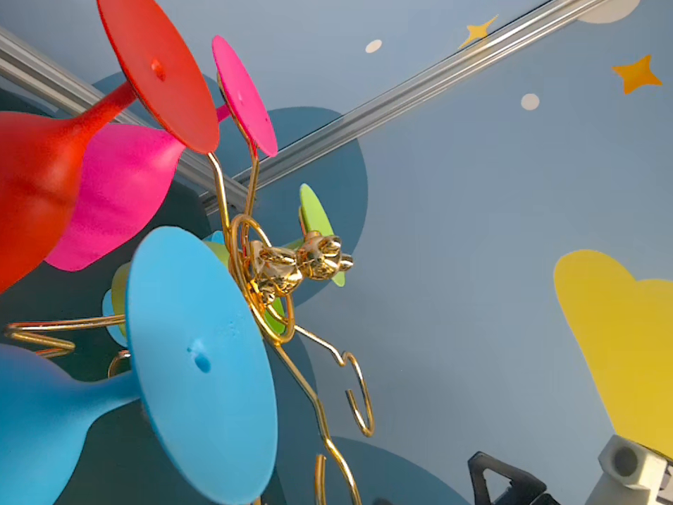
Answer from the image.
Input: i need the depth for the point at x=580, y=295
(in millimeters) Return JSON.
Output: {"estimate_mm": 812}
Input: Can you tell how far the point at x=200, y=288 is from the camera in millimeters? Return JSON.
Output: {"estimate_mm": 142}
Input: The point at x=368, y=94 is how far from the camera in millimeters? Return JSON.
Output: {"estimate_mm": 875}
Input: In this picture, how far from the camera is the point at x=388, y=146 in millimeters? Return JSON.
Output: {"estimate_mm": 902}
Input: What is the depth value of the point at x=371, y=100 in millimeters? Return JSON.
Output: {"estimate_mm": 890}
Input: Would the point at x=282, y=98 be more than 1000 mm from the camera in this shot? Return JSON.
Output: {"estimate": false}
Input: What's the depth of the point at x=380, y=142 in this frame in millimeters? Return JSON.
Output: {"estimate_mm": 906}
